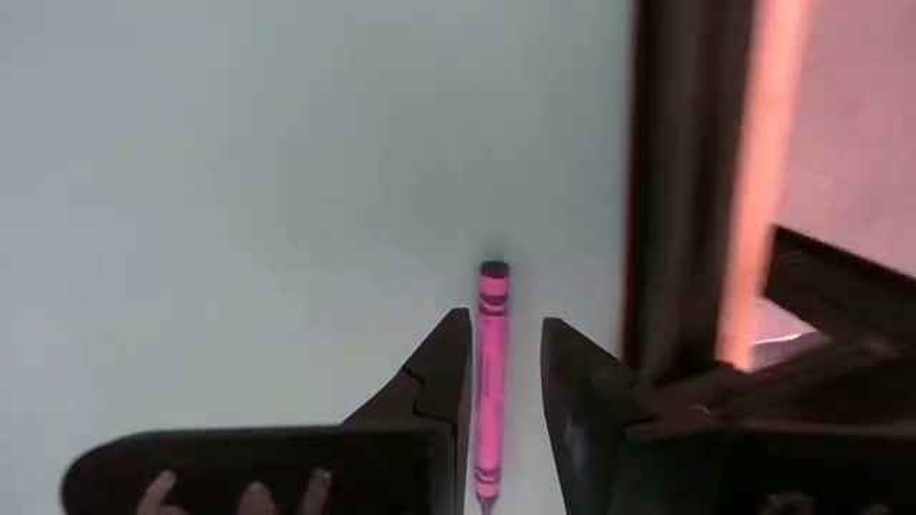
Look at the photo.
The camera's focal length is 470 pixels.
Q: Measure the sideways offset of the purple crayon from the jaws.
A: 0.2 cm to the left
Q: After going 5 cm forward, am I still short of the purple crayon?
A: nope
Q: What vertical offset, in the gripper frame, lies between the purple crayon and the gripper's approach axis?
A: 0.5 cm up
